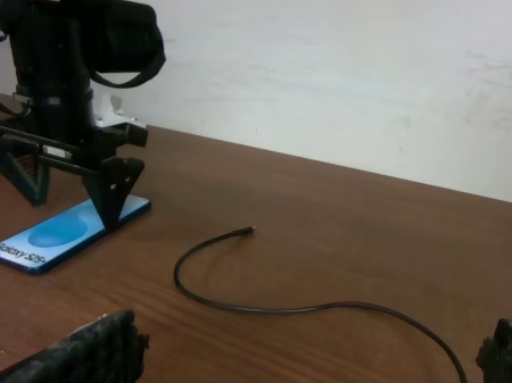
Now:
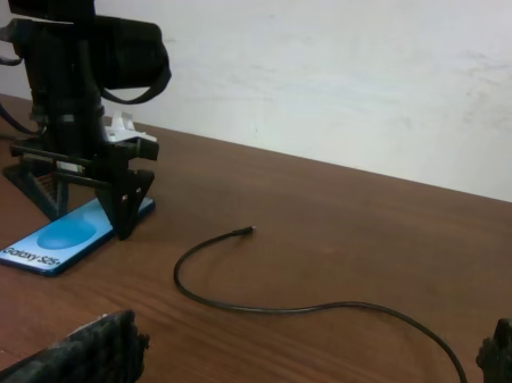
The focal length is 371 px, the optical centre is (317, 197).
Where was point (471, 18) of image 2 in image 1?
[471, 18]
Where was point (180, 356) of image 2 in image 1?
[180, 356]
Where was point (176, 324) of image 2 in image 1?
[176, 324]
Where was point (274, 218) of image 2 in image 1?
[274, 218]
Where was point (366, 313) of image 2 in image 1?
[367, 313]
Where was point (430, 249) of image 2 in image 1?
[430, 249]
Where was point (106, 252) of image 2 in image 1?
[105, 252]
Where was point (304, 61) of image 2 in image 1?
[304, 61]
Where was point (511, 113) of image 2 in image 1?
[511, 113]
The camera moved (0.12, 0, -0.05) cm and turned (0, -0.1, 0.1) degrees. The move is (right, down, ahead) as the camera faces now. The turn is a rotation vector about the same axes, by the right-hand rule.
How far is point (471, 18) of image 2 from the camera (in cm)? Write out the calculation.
Same point in image 1: (471, 18)
Lens distortion: small
Without the rotation = (471, 18) rotated by (0, 0.1, -0.1) degrees = (471, 18)
Disparity in x = 471 - 471 = 0 px, too small to triangulate
Estimated depth ≈ 50.3 cm
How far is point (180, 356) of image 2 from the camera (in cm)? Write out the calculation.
Same point in image 1: (180, 356)
Lens distortion: small
Without the rotation = (180, 356) rotated by (0, 0.1, -0.1) degrees = (181, 356)
Disparity in x = 181 - 180 = 1 px, too small to triangulate
Estimated depth ≈ 29.1 cm
